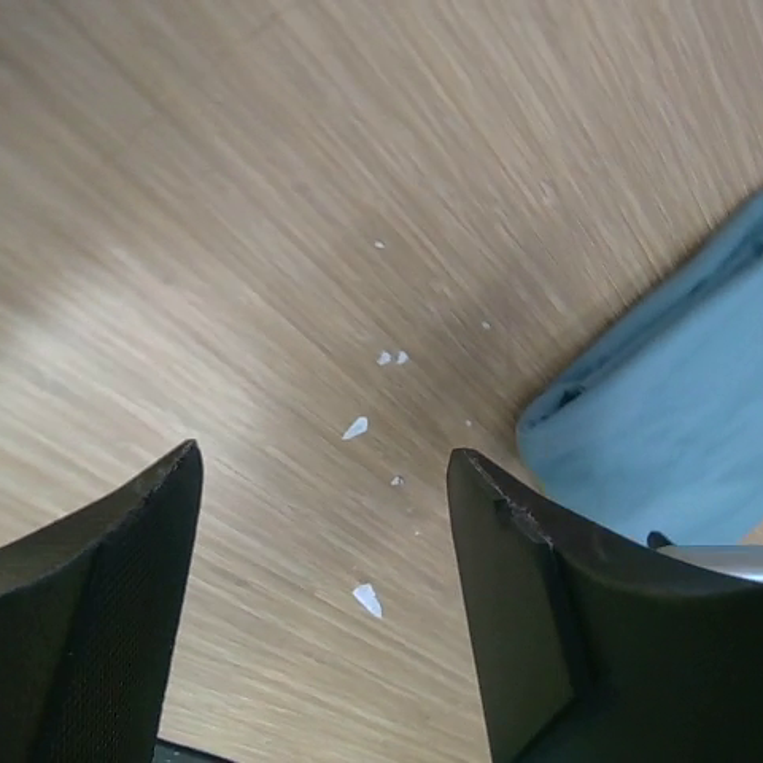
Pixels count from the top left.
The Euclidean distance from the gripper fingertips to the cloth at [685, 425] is 33.4 centimetres.
